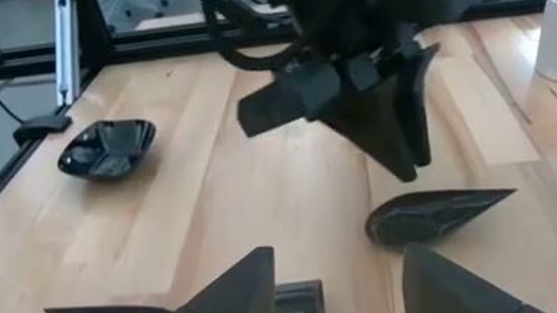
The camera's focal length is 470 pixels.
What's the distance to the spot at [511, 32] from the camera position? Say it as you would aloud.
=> twenty-two inches
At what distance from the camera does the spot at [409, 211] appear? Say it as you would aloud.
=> twelve inches
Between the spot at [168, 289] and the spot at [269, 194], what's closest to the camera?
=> the spot at [168, 289]
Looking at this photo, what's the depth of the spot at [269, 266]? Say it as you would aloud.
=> four inches
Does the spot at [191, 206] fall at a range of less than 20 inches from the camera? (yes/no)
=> yes
